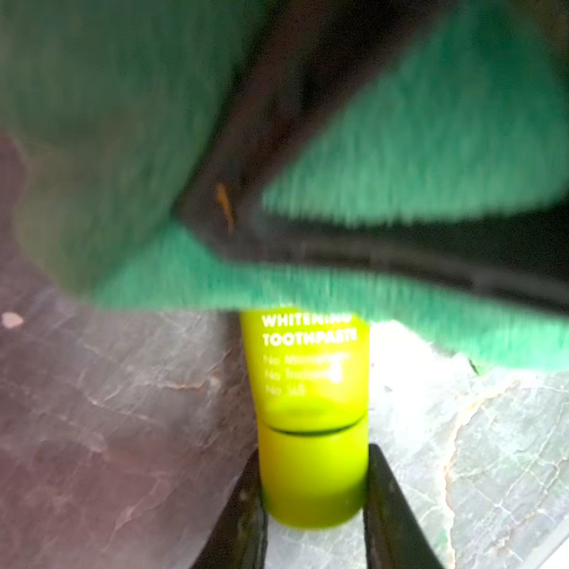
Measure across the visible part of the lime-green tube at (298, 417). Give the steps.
True size ≈ 2.8 cm
Endpoints: (257, 417), (367, 417)
Size in the image = 367 - 257 = 110 px
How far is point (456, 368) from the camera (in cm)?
10.8
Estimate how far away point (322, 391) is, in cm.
7.6
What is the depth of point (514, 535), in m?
0.118
